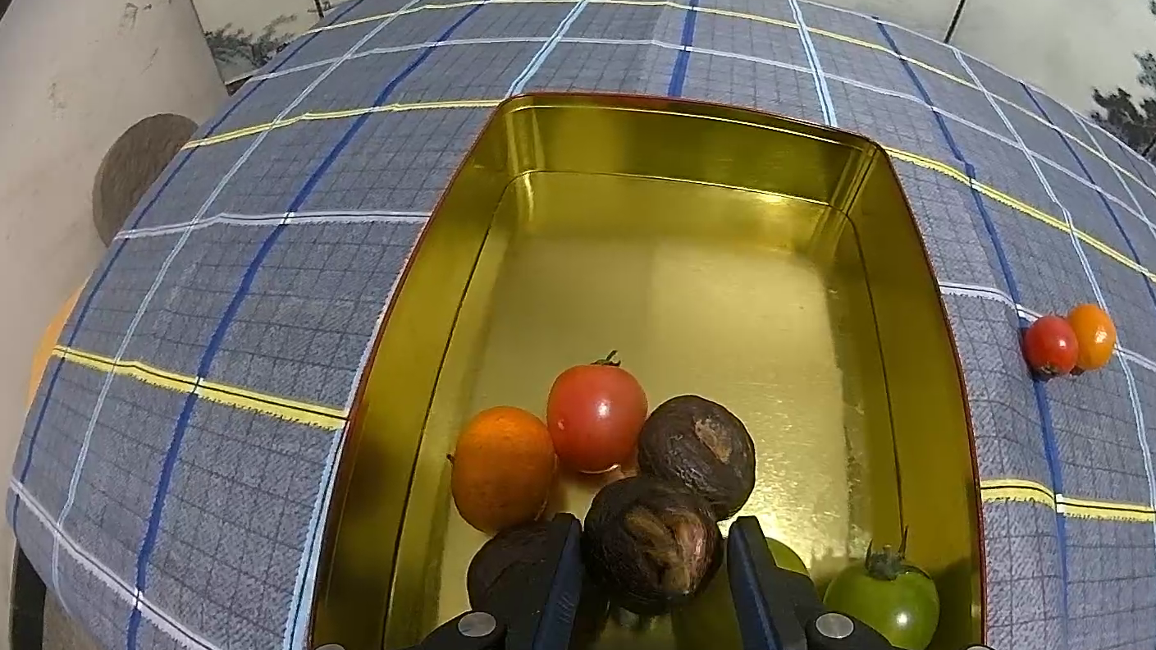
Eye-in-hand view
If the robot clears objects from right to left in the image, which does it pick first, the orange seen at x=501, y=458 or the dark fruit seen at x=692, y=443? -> the dark fruit
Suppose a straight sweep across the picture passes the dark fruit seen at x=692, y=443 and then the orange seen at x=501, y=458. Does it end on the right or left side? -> left
